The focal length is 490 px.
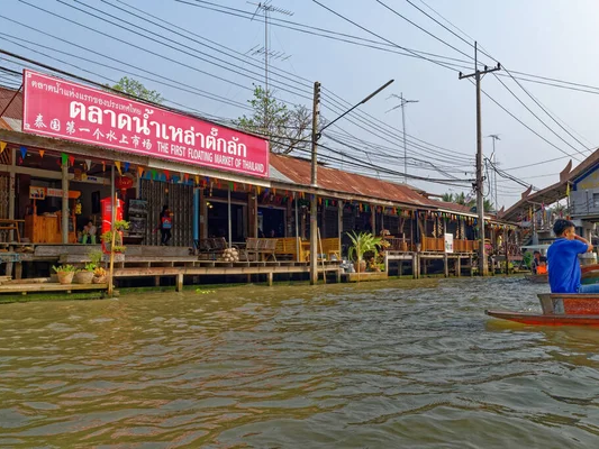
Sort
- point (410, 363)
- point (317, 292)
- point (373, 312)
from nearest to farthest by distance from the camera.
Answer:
point (410, 363) → point (373, 312) → point (317, 292)

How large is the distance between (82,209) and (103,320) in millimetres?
8930

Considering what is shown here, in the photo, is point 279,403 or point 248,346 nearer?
point 279,403

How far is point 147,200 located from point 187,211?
1.43 meters

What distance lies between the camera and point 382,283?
1767cm

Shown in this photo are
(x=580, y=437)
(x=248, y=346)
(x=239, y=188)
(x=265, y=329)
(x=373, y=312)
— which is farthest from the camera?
(x=239, y=188)

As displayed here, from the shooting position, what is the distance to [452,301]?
426 inches

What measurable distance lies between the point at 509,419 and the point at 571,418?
0.42 metres

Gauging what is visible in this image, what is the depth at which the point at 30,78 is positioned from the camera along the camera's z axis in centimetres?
954

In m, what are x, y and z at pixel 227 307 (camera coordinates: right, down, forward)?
(-1.42, 1.63, 9.55)

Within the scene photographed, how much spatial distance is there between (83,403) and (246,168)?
1106 centimetres

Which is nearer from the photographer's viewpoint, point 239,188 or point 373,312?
point 373,312

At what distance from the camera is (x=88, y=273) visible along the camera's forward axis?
10422 mm

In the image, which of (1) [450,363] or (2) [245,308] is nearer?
(1) [450,363]

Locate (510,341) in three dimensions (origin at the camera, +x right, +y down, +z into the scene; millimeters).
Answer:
(2486, 1382, 5745)

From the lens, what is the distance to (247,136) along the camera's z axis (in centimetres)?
1423

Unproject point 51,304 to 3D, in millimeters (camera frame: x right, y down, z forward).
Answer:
(-4829, 1562, 9395)

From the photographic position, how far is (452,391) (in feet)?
12.3

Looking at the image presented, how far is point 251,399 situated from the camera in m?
3.56

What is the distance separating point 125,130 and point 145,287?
4.05 m

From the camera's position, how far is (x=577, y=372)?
14.3ft

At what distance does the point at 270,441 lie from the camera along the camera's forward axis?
109 inches

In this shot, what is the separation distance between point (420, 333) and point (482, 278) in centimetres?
1708
